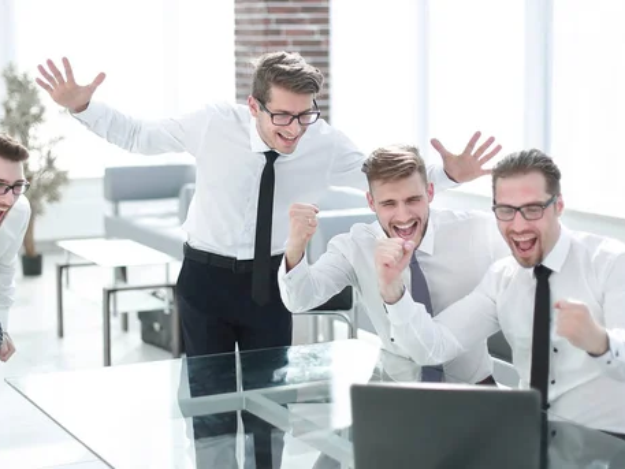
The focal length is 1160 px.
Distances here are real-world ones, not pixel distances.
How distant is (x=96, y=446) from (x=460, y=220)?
1211 mm

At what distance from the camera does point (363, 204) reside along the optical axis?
6.79 meters

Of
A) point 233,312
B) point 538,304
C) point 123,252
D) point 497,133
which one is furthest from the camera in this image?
point 497,133

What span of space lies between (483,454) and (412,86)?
7.48 meters

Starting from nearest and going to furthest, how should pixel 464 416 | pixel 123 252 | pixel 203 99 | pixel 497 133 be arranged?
pixel 464 416 → pixel 123 252 → pixel 497 133 → pixel 203 99

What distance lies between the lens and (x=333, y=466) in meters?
2.37

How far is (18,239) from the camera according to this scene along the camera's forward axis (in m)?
3.62

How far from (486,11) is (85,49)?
327cm

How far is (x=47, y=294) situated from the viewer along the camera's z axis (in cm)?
773

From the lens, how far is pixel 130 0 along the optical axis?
952 centimetres

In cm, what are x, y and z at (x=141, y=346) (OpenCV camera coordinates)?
(-94, 61, 634)

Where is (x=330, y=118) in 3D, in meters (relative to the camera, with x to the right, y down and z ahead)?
(0.15, -0.96, 9.62)

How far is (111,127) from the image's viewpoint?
3.63m

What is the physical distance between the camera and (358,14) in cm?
926

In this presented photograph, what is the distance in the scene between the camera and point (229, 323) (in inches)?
142

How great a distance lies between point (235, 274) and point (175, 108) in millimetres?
6365

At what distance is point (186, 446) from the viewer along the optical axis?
252cm

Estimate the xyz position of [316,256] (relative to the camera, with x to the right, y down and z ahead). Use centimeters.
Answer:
(2, 11, 575)

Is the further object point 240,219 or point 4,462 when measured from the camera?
point 4,462

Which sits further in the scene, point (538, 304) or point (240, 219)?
point (240, 219)

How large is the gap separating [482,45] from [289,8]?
1865 mm

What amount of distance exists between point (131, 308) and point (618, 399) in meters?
3.74

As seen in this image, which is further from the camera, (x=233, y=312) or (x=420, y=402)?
(x=233, y=312)
